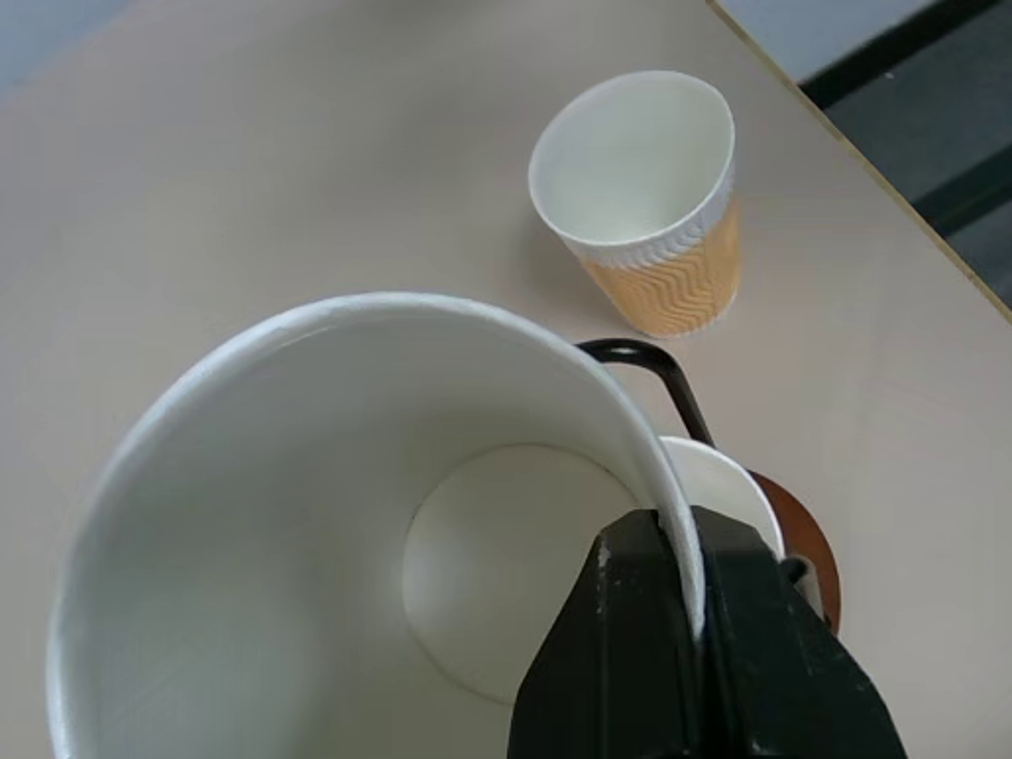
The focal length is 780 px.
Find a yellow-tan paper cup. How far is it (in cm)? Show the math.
Position in the image: (629, 175)
Opposite edges: (627, 76), (640, 329)
Span in pixels = sqrt((640 - 627)**2 + (329 - 76)**2) = 253 px
Actual span ~ 9.5 cm
Distance from the camera = focal length * actual span / span in pixels = 780 * 9.5 / 253 = 29.3 cm
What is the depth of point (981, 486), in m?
0.28
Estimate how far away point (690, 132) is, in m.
0.28
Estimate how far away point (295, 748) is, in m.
0.10
